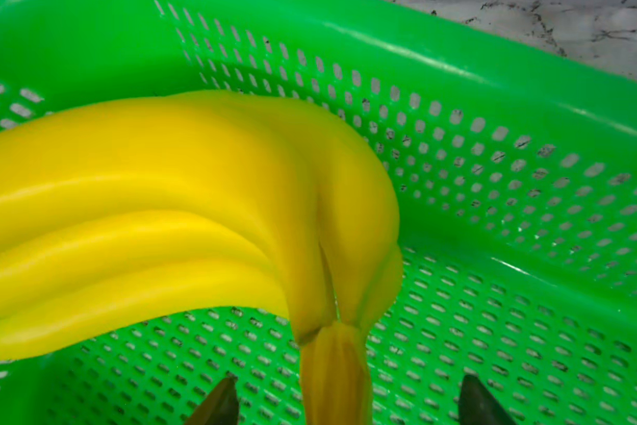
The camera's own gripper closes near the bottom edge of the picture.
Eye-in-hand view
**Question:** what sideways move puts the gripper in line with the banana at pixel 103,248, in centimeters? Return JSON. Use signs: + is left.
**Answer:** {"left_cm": 7.9}

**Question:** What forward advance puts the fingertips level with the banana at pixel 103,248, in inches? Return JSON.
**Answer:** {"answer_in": 1.2}

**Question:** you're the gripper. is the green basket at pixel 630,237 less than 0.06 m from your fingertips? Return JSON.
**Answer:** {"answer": false}

